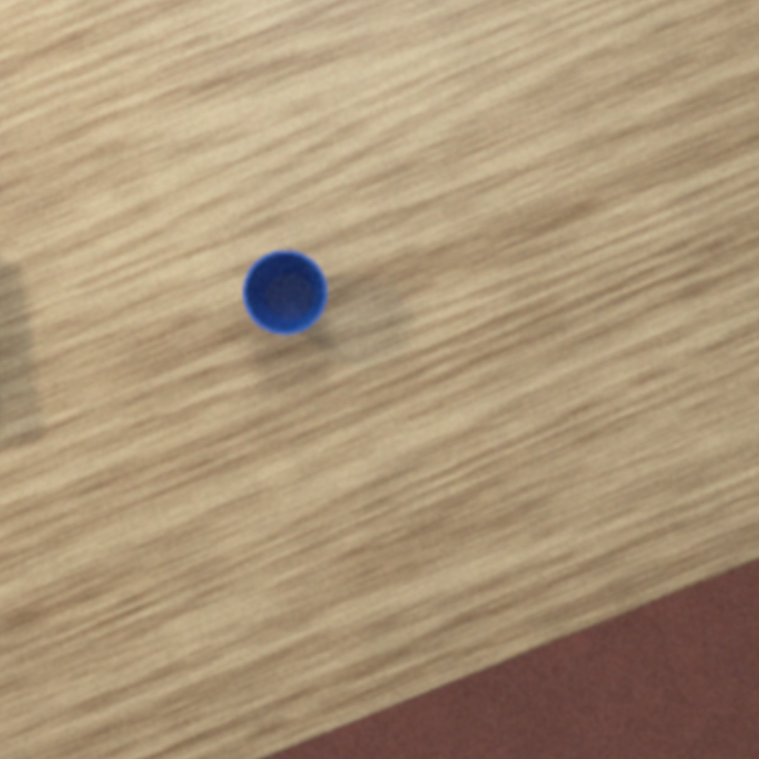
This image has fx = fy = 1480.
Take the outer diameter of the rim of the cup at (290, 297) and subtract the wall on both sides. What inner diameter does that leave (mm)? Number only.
56
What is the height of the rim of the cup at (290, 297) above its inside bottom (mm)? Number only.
54
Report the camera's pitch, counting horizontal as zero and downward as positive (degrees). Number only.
90
